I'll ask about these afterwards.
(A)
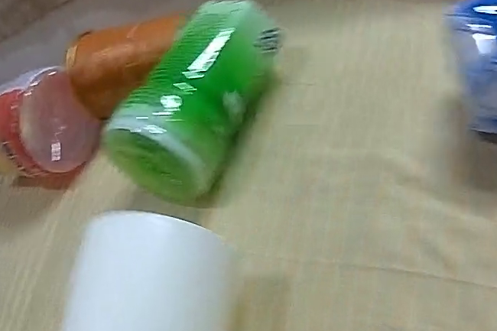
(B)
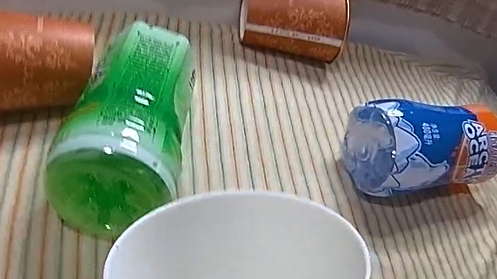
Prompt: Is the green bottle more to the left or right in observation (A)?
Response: Left

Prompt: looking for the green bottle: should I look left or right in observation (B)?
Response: Left

